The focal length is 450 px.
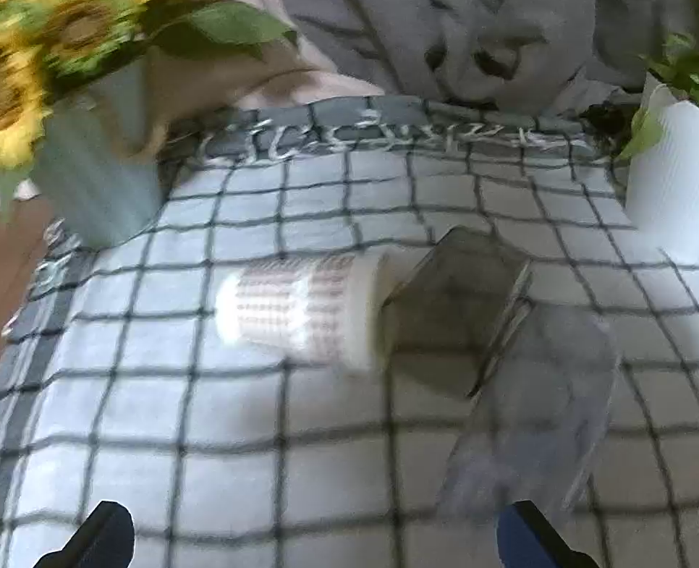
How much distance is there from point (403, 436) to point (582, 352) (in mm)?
109

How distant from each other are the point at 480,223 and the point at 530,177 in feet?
0.37

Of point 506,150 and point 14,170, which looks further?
point 506,150

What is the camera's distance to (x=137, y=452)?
0.748 feet

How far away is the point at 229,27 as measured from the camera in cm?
32.5

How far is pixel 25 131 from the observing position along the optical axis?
8.07 inches

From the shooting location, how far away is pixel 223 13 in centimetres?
32.7

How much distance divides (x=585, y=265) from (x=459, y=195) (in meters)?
0.13

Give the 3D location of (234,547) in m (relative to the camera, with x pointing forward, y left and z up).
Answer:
(0.191, 0.058, -0.132)

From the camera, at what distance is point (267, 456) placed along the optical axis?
0.23m

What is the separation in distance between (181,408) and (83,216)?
213 mm

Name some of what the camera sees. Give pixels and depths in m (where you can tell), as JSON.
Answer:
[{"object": "grey cup", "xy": [454, 311], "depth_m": 0.238}, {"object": "clear cup", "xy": [534, 409]}, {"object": "dotted white cup", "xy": [302, 311], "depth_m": 0.233}, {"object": "checked cloth", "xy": [291, 481], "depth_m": 0.218}]

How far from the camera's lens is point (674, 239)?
1.136 ft

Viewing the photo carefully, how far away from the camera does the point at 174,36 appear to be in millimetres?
358

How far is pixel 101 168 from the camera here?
0.31m

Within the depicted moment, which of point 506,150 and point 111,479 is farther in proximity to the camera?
point 506,150

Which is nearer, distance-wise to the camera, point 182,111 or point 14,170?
point 14,170

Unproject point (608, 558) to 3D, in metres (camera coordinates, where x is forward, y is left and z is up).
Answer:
(0.176, -0.145, -0.137)
